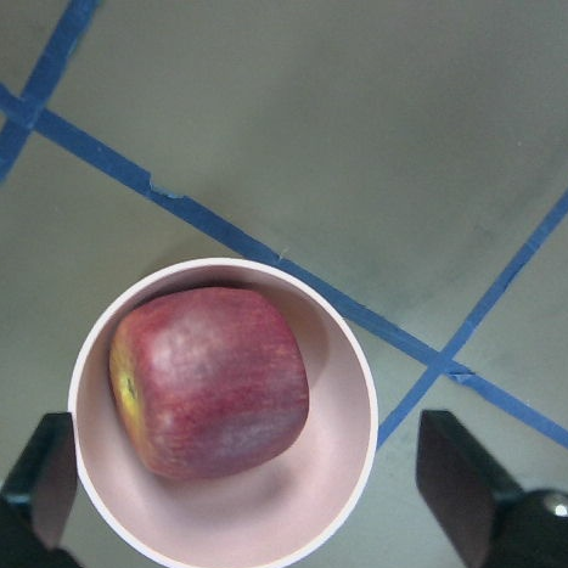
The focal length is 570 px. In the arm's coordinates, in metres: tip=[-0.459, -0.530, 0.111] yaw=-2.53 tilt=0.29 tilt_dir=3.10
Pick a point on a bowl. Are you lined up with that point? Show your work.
Bowl: pixel (248, 523)
Going straight down, the gripper lands at: (206, 347)
Offset right in the picture ~ 0.016 m
Offset up in the picture ~ -0.082 m
Picture right, in the arm's axes = (cos(yaw), sin(yaw)) = (cos(-2.53), sin(-2.53)) = (-0.819, -0.574)
Picture up, in the arm's axes = (-sin(yaw), cos(yaw)) = (0.574, -0.819)
Move = offset right * picture right + offset up * picture up = 0.016 * (-0.819, -0.574) + (-0.082) * (0.574, -0.819) = (-0.060, 0.058) m
New position = tip + move = (-0.459, -0.530) + (-0.060, 0.058) = (-0.519, -0.472) m
Length of the move = sqrt((-0.060)**2 + 0.058**2) = 0.083 m
Lined up (within 0.02 m)? 0.083 >= 0.02, so no
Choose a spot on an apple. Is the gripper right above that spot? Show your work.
Apple: pixel (208, 377)
Going straight down, the gripper lands at: (206, 347)
Offset right in the picture ~ 0.000 m
Offset up in the picture ~ -0.009 m
Picture right, in the arm's axes = (cos(yaw), sin(yaw)) = (cos(-2.53), sin(-2.53)) = (-0.819, -0.574)
Picture up, in the arm's axes = (-sin(yaw), cos(yaw)) = (0.574, -0.819)
Move = offset right * picture right + offset up * picture up = 0.000 * (-0.819, -0.574) + (-0.009) * (0.574, -0.819) = (-0.005, 0.007) m
New position = tip + move = (-0.459, -0.530) + (-0.005, 0.007) = (-0.464, -0.523) m
Length of the move = sqrt((-0.005)**2 + 0.007**2) = 0.009 m
Lined up (within 0.02 m)? 0.009 < 0.02, so yes
